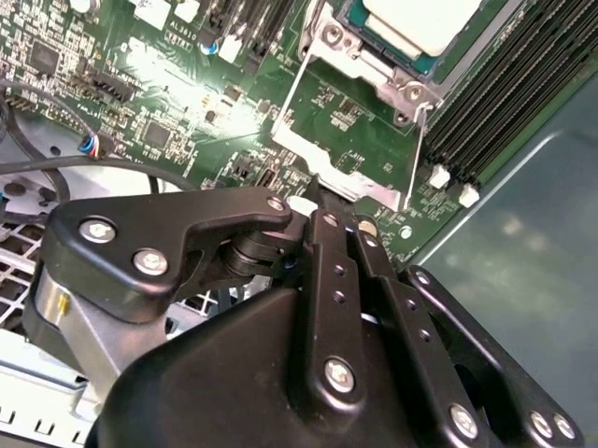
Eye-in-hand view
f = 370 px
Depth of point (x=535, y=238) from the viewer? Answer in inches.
6
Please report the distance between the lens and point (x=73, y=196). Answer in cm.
23
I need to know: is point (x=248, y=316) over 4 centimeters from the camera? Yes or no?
yes
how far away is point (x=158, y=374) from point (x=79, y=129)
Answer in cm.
18
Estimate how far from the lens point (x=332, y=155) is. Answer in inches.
8
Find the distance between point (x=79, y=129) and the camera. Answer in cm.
19
